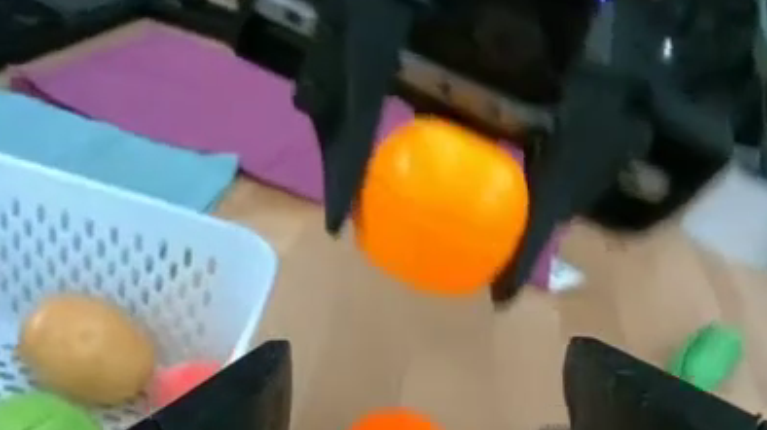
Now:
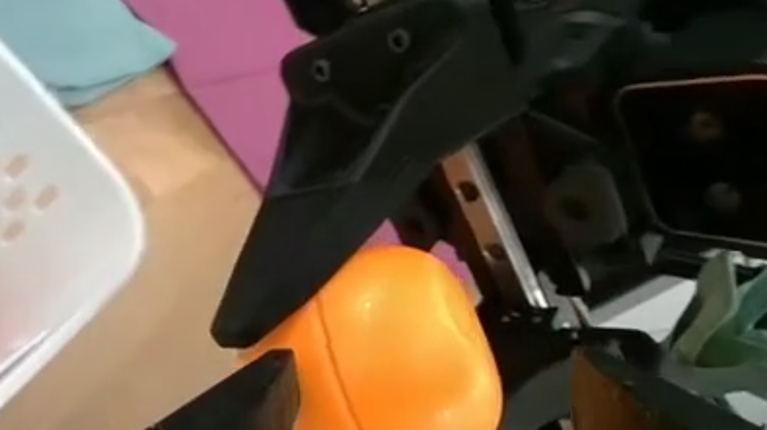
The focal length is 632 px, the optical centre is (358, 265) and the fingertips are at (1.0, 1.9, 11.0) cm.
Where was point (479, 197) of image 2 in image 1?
[455, 87]
